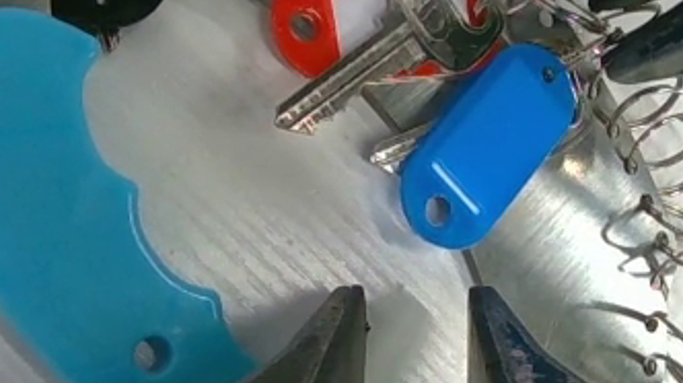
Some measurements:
[request] If a hook dragged the blue-tagged key at 509,118 horizontally until it lined up with the picture's centre, would it move left or right?
[reply] left
[request] If rows were numbered upward starting from the bottom edge, which of the blue-tagged key at 509,118 or the red tag at 303,21 would be in a lower-numbered row?
[reply] the blue-tagged key
[request] In the horizontal range covered by the red tag at 303,21 and the blue-tagged key at 509,118, is the red tag at 303,21 at the left or right end?
[reply] left
